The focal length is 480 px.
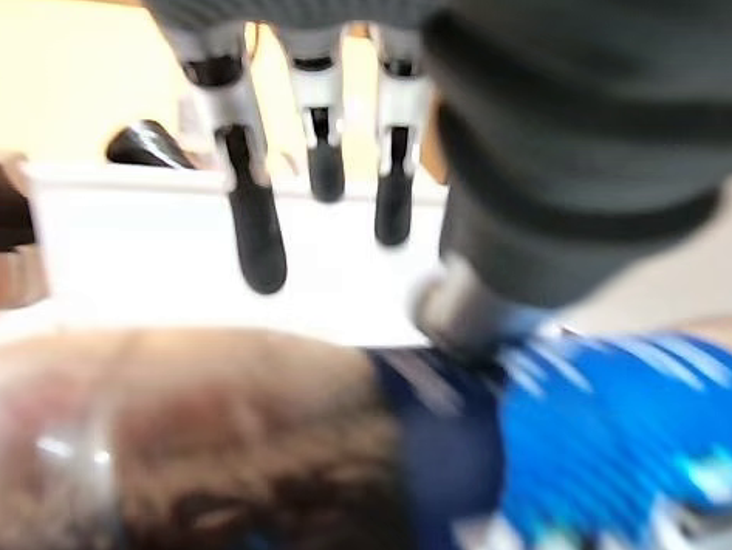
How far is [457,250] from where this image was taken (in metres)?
0.080

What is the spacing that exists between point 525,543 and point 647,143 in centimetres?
5.4

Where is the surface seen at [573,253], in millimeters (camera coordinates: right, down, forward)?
(29, -3, 67)

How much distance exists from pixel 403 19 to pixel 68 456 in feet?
0.245

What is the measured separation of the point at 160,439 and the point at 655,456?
70 mm

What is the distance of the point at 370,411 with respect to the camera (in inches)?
2.76

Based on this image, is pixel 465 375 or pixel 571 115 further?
pixel 465 375

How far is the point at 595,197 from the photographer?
61mm

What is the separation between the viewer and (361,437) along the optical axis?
0.068 m

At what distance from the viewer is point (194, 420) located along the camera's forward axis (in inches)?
2.65

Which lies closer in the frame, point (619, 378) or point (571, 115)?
point (571, 115)

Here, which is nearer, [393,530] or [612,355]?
[393,530]

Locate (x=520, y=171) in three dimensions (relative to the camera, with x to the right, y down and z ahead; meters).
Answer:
(0.020, -0.013, 0.062)

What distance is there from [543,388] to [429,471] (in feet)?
0.080

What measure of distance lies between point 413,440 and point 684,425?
4.4cm

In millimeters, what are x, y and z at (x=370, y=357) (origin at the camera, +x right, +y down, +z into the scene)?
(1, 14, 79)

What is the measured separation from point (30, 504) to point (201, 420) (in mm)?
22

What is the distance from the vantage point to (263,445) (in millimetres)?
67

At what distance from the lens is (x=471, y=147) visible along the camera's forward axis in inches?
2.60

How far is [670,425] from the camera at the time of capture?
7.3cm

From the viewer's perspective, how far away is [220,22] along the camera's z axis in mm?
80
